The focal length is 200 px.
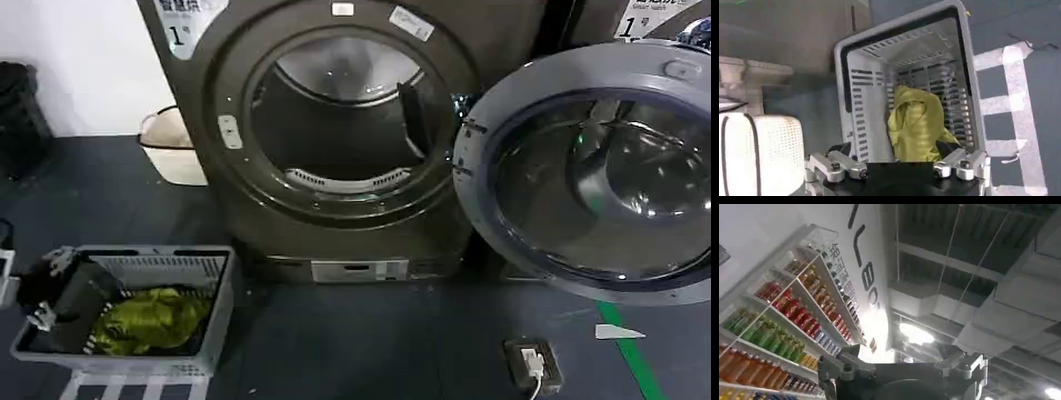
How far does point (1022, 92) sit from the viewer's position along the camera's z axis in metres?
0.479

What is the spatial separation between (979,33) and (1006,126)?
0.251m

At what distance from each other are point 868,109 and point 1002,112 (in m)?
0.342

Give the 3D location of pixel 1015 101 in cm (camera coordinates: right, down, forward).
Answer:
(30.8, 1.0, 48.7)

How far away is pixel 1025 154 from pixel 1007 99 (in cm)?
13.7

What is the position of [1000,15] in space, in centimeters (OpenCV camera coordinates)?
(28.2, -21.0, 50.4)

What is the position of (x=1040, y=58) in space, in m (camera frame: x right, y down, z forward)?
(0.353, -0.092, 0.466)

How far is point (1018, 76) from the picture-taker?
0.483 metres

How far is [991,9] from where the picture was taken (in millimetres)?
513

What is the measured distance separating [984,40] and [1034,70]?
13.8 cm

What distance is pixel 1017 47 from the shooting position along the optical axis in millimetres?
485

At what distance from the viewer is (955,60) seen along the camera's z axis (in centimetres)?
53.2

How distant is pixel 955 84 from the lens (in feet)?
1.759

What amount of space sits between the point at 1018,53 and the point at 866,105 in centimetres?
39.7

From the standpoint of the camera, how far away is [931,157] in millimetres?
491

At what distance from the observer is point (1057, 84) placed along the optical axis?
450 mm

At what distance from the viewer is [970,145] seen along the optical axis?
1.683 feet

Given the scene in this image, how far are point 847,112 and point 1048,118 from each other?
1.530ft
